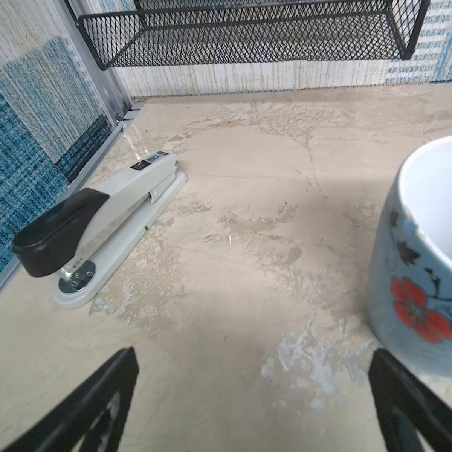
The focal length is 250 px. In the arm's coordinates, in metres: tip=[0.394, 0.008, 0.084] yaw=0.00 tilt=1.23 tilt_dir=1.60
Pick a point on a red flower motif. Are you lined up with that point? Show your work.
Red flower motif: pixel (421, 313)
Where the gripper would land if lowered vertically: (264, 402)
Gap right in the image ~ 0.064 m
Gap up in the image ~ 0.012 m
Image right, in the arm's axes = (cos(yaw), sin(yaw)) = (cos(0.00), sin(0.00)) = (1.000, 0.000)
Image up, in the arm's axes = (-sin(yaw), cos(yaw)) = (0.000, 1.000)
Move = gap right * image right + gap up * image up = 0.064 * (1.000, 0.000) + 0.012 * (0.000, 1.000) = (0.064, 0.012) m
New position = tip + move = (0.394, 0.008) + (0.064, 0.012) = (0.458, 0.020) m
Length of the move = sqrt(0.064**2 + 0.012**2) = 0.065 m
Lined up (within 0.02 m)? 0.065 >= 0.02, so no
